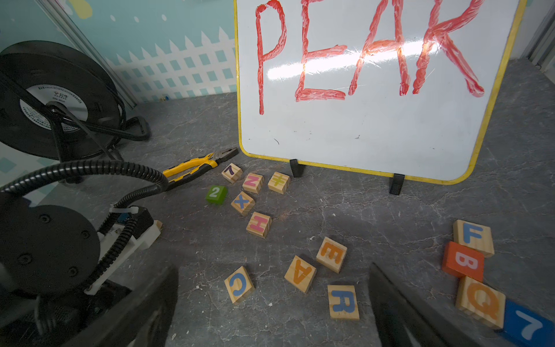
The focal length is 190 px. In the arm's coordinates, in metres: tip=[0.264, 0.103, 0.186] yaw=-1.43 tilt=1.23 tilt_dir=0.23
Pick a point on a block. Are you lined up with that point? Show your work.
Block: at (300, 273)
Where the gripper would land, going straight down: (313, 328)
Offset right in the image ≈ -0.007 m
Offset up in the image ≈ 0.049 m
Image right, in the arm's axes = (cos(yaw), sin(yaw)) = (cos(-1.43), sin(-1.43)) = (0.140, -0.990)
Image up, in the arm's axes = (-sin(yaw), cos(yaw)) = (0.990, 0.140)
Move = offset right · image right + offset up · image up = -0.007 · (0.140, -0.990) + 0.049 · (0.990, 0.140) = (0.048, 0.014) m
Goal = tip + move = (0.264, 0.103) + (0.048, 0.014) = (0.312, 0.117) m
Distance to move = √(0.048² + 0.014²) = 0.050 m
Lined up (within 0.02 m)? 0.050 ≥ 0.02, so no
